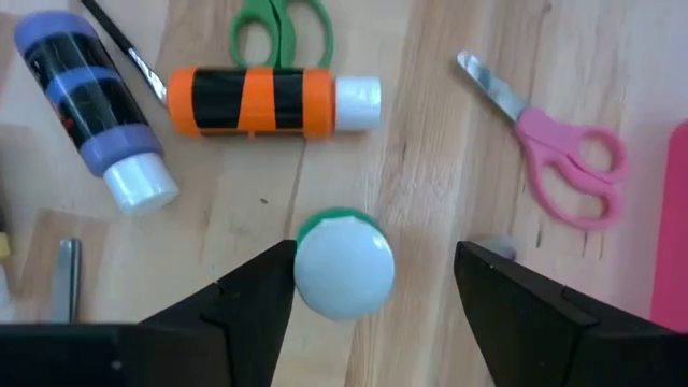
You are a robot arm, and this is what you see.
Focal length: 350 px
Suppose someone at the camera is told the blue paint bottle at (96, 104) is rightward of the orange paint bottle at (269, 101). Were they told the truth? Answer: No.
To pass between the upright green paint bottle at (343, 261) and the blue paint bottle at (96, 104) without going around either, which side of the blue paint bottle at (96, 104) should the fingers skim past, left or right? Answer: Right.
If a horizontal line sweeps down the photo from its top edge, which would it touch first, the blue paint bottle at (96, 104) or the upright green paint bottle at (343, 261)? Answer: The blue paint bottle.
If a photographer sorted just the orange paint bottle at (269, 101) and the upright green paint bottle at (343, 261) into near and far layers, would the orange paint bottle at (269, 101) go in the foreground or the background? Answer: The background.
